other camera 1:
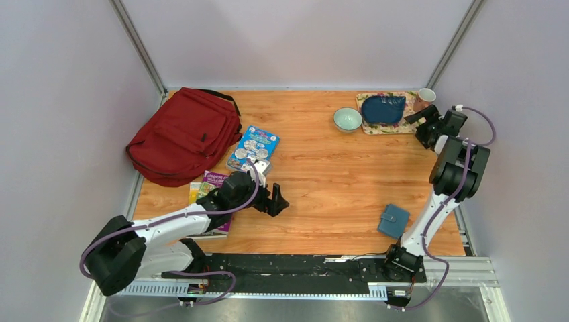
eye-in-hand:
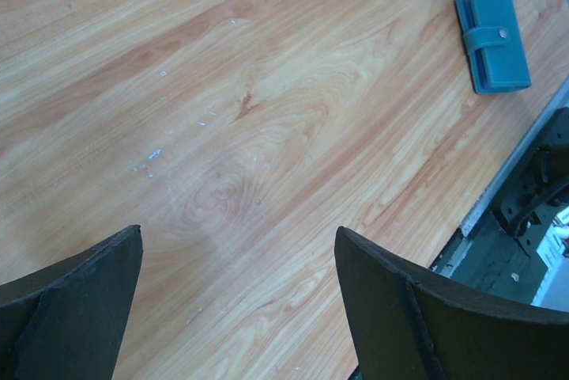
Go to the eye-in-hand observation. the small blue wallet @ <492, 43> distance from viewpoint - 0.339 m
